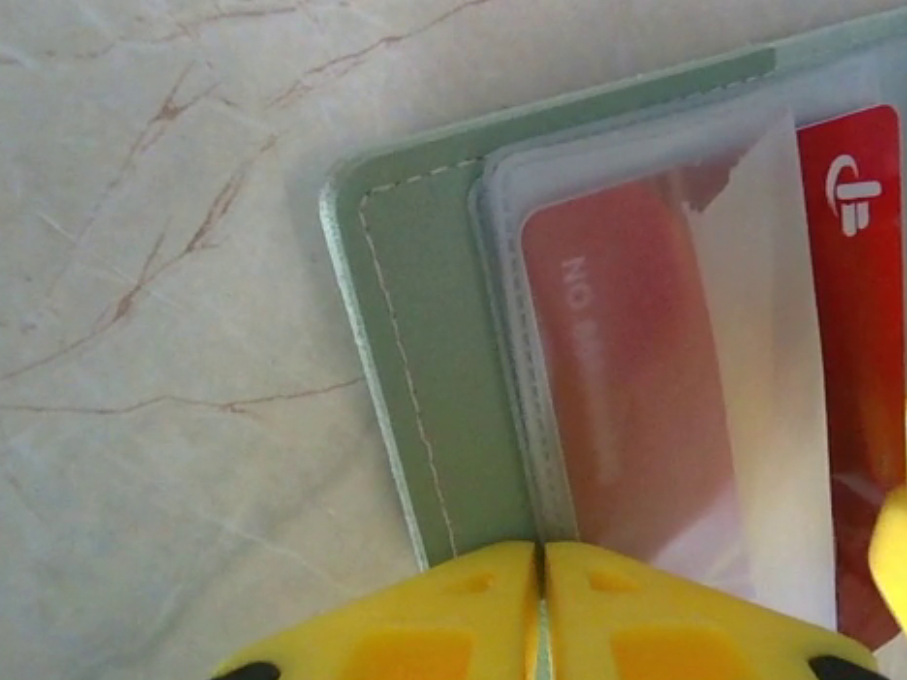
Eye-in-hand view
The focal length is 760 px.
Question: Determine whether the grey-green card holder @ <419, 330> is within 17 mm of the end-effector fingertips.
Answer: no

